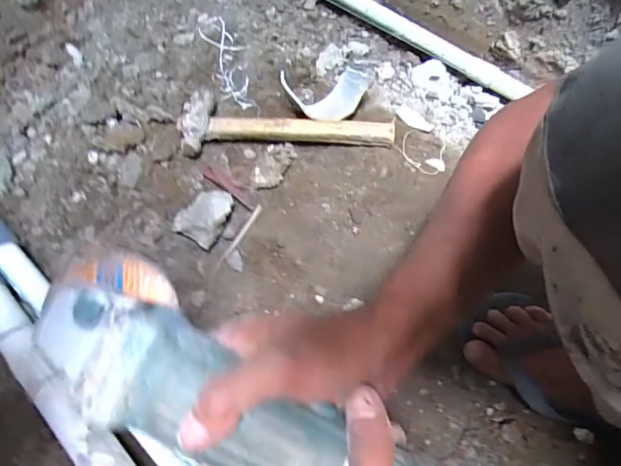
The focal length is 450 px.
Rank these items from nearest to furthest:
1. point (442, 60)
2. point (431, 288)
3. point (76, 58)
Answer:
1. point (431, 288)
2. point (442, 60)
3. point (76, 58)

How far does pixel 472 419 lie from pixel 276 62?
609 millimetres

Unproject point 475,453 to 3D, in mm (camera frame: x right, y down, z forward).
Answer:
(173, 231, 477)

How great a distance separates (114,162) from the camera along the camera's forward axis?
0.66m

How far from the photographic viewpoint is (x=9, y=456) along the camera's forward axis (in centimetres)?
51.8

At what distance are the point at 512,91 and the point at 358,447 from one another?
628mm

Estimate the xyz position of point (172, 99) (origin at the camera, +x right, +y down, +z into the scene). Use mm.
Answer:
(-221, -215, 728)

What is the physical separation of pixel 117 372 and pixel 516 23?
676 mm

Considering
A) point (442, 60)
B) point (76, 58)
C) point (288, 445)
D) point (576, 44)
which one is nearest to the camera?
point (288, 445)

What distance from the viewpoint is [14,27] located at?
742 mm

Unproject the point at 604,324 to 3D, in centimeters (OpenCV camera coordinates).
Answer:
(14.0, 4.4, 21.6)

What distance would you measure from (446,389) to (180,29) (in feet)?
2.40

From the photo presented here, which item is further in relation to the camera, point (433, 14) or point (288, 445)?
point (433, 14)

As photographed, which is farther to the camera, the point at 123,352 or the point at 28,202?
the point at 28,202

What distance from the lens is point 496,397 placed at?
0.54m

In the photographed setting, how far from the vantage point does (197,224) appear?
1.995 feet

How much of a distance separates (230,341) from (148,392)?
57mm

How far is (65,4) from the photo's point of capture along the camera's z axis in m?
0.78

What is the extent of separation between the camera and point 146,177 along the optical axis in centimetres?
65.0

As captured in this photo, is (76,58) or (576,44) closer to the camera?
(576,44)

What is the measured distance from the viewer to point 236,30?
2.665ft

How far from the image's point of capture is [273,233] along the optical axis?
63.0 centimetres

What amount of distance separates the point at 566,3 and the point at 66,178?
72.5 centimetres
